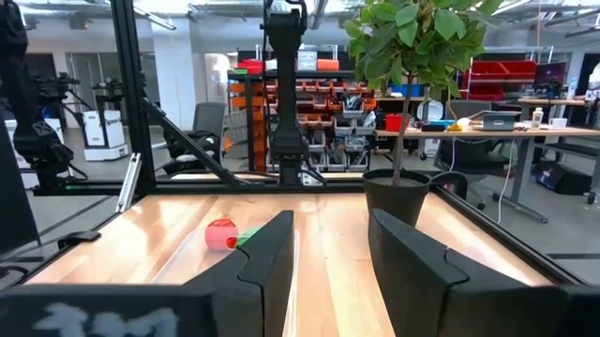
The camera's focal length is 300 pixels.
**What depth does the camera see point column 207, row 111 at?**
2362 millimeters

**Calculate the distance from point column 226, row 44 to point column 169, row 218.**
4905 millimeters

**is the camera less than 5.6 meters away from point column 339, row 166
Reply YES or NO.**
YES

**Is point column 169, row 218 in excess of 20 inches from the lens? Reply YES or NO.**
YES

